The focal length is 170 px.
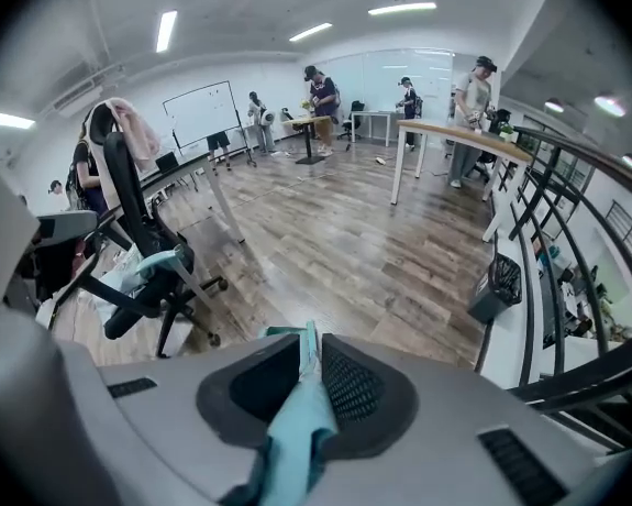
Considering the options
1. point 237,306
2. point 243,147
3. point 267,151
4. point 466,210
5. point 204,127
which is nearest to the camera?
point 237,306

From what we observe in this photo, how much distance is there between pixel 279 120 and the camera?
4449 mm

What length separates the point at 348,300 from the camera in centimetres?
91.2

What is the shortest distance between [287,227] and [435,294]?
123.1cm

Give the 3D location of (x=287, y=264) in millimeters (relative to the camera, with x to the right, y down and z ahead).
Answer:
(-200, 81, 1149)

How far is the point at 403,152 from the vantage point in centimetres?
115.5

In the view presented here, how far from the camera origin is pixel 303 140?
4405 mm

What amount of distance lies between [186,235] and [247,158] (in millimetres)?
2987

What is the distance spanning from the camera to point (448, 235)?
115.7 centimetres

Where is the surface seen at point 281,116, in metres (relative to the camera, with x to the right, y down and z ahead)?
(-1.090, -4.424, 4.406)

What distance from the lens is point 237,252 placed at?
1.296m

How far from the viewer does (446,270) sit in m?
0.954

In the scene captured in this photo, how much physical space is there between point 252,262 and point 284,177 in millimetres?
1641

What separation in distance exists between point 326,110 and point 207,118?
2.154m

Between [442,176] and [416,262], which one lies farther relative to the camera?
[442,176]

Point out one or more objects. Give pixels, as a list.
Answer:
- thin teal handle (295,437)

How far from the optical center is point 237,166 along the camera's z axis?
3.290 m

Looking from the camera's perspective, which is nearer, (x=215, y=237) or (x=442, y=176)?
(x=215, y=237)
